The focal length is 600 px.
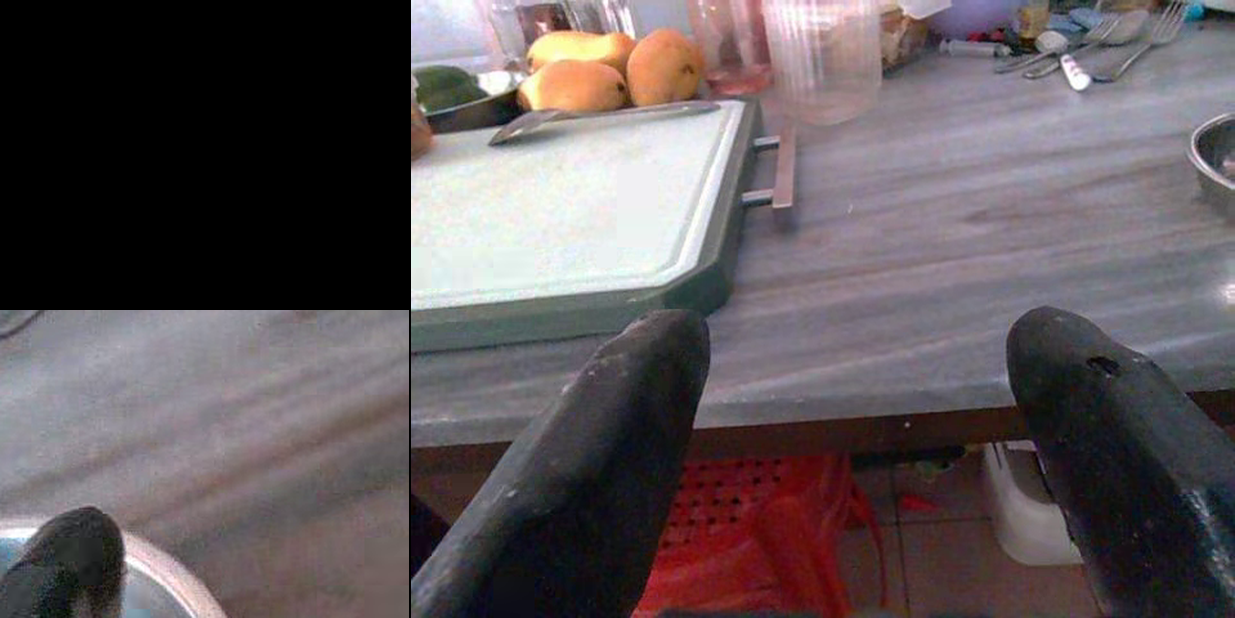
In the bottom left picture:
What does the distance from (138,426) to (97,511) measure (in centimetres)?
10.3

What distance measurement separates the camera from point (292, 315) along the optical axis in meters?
0.24

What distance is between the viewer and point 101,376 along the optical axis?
241 mm

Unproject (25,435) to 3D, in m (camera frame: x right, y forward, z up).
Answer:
(-0.065, 0.224, 0.010)

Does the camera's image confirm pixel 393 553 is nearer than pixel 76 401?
Yes

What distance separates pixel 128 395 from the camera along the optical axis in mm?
225

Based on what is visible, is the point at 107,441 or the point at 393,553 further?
the point at 107,441

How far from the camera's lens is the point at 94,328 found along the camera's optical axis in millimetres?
273

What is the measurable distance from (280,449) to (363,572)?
5.2 cm

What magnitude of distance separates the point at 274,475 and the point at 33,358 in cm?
14.2

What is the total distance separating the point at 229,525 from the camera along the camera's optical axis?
0.537 ft

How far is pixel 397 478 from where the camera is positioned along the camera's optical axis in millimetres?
160

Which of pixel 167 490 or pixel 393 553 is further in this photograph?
pixel 167 490

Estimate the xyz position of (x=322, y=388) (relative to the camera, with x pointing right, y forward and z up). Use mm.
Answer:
(38, 197, 25)

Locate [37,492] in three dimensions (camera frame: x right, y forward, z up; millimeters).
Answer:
(-54, 197, -9)

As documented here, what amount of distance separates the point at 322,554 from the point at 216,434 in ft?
0.20

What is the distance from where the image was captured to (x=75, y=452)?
0.21 metres

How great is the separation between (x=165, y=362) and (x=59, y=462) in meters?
0.06

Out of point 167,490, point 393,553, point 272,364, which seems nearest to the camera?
point 393,553

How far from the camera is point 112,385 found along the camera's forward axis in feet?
0.77

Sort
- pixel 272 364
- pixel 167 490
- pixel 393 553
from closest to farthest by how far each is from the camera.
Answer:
pixel 393 553
pixel 167 490
pixel 272 364

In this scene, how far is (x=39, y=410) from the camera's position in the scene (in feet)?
0.77

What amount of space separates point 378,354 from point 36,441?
0.403ft
